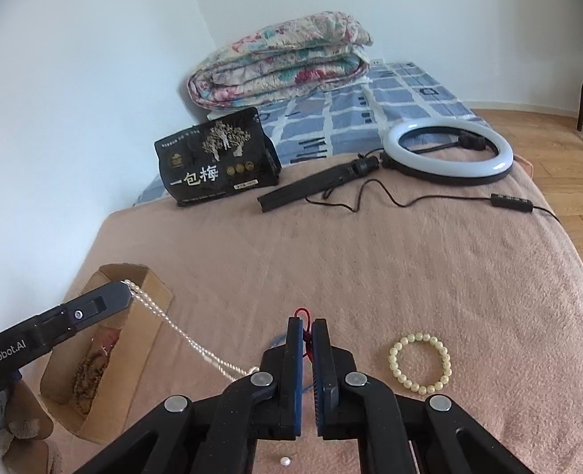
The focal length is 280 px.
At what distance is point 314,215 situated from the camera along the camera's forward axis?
1.345 feet

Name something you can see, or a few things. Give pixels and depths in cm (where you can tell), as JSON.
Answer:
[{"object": "red cord", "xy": [303, 313]}, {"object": "cardboard box", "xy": [120, 344], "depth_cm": 26.7}, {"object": "pearl necklace", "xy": [175, 326]}, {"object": "loose pearl", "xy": [284, 461], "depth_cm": 17.8}, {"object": "cream bead bracelet", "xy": [421, 363]}]

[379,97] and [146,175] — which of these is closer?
[379,97]

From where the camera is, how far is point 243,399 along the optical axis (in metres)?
0.067

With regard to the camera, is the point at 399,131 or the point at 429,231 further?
the point at 399,131

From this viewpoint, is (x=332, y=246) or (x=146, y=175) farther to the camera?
(x=146, y=175)

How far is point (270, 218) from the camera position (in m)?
0.437

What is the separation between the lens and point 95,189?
63.2 cm

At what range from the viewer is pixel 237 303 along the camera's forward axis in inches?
13.12

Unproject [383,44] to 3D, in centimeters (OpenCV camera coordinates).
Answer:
(47.0, -102.5, 112.6)

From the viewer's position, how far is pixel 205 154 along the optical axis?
19.55 inches

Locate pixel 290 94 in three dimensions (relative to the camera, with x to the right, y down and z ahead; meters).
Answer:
(-0.008, -0.567, 0.987)

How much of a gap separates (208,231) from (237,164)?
0.133m

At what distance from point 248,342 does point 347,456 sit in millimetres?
163

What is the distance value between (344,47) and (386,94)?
25.5 centimetres

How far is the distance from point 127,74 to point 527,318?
1.177 metres

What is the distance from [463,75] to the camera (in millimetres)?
1121

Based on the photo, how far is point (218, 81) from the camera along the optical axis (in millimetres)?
957
